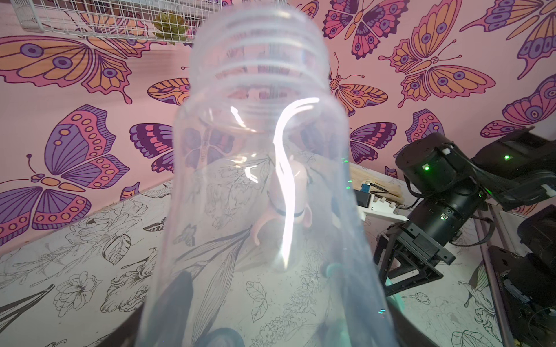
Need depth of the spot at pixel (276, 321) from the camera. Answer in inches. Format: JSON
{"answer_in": 6.9}
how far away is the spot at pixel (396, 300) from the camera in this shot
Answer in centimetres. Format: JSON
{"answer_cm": 32.3}
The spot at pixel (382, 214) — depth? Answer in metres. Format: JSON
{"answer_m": 0.325}
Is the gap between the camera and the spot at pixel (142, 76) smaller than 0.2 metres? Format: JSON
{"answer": false}
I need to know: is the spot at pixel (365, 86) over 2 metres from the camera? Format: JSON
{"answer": false}
